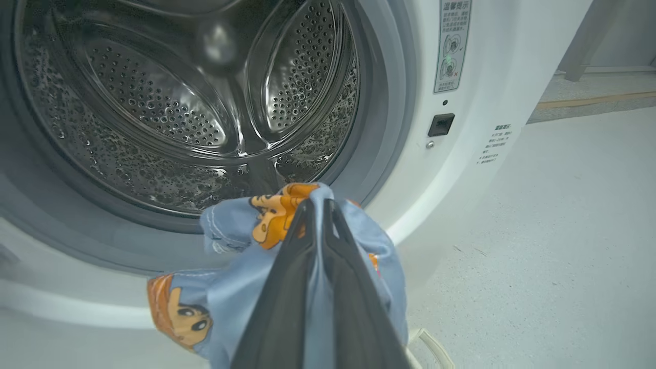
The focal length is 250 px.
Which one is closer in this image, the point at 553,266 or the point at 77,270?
the point at 77,270

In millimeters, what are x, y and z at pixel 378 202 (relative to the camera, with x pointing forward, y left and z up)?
(296, -61, -28)

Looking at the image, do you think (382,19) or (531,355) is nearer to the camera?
(382,19)

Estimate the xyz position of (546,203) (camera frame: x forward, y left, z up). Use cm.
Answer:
(88.6, -79.9, -8.9)

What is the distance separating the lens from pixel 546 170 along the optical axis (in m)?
1.037

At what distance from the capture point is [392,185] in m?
0.282

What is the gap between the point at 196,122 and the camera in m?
0.501

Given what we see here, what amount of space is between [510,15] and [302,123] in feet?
1.528

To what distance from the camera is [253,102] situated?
539mm

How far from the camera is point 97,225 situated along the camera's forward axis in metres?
0.229

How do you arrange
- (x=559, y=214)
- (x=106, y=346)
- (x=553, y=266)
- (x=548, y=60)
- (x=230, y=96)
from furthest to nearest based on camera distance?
(x=559, y=214), (x=553, y=266), (x=230, y=96), (x=106, y=346), (x=548, y=60)

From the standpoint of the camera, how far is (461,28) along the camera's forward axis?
0.592 ft

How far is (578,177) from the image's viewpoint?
1.002 meters

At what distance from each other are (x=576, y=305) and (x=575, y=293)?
3.8 cm

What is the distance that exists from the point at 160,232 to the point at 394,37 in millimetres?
303

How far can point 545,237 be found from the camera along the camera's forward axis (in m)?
0.771

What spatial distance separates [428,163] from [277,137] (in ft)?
1.355

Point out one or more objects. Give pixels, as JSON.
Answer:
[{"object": "drum", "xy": [154, 102]}]
